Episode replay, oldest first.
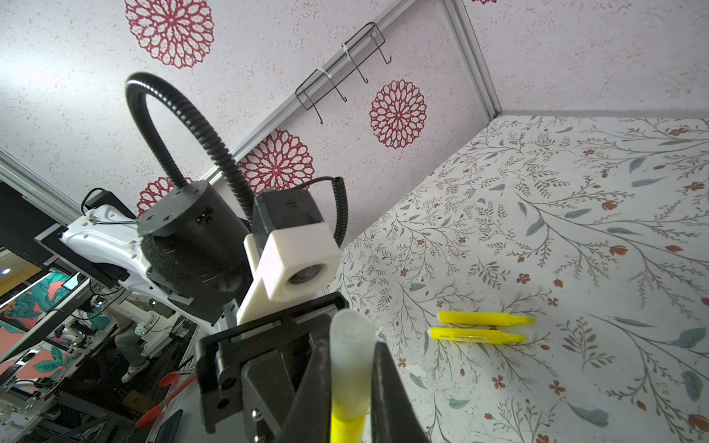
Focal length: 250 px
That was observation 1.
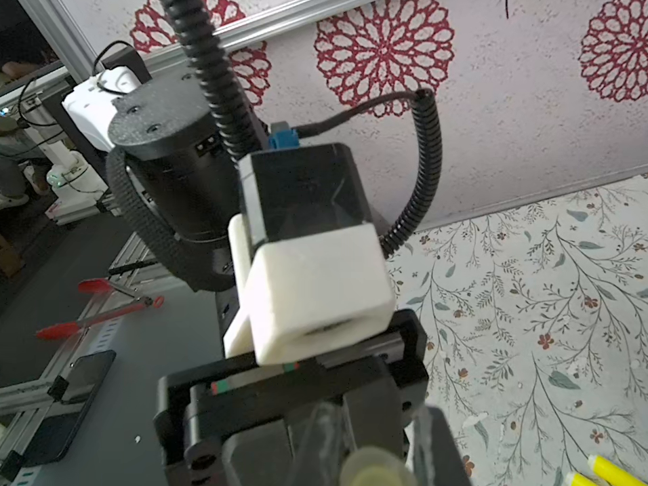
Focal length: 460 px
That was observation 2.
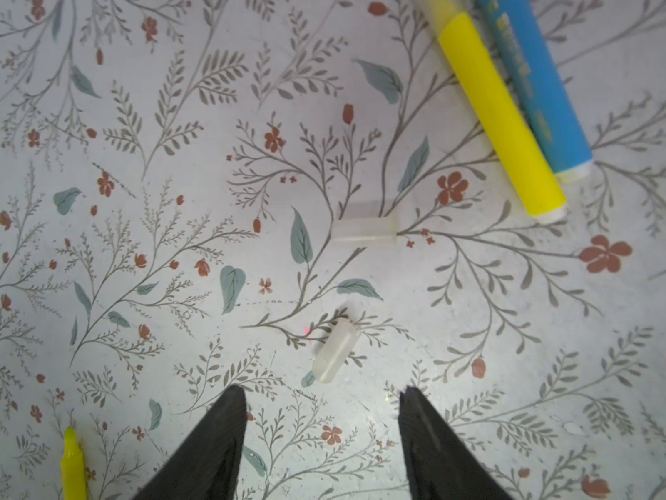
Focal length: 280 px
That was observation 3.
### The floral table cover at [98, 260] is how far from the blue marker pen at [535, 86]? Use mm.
They're about 307 mm apart.

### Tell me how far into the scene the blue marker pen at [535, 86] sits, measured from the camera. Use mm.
Its depth is about 127 mm.

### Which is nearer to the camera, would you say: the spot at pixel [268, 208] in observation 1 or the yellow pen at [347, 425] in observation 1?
Closer: the yellow pen at [347, 425] in observation 1

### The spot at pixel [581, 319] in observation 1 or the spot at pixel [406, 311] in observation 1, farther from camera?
The more distant is the spot at pixel [406, 311] in observation 1.

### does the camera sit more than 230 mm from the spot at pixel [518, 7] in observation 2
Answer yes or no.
Yes

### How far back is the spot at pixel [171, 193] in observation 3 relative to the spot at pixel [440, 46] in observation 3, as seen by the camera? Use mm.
Roughly 52 mm.

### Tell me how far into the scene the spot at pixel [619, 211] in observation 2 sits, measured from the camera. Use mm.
The spot at pixel [619, 211] in observation 2 sits about 611 mm away.

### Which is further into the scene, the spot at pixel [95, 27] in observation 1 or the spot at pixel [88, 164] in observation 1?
Probably the spot at pixel [88, 164] in observation 1.

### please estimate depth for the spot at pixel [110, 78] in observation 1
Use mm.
Estimated at 549 mm.

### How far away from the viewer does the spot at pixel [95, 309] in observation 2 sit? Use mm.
Close to 988 mm.

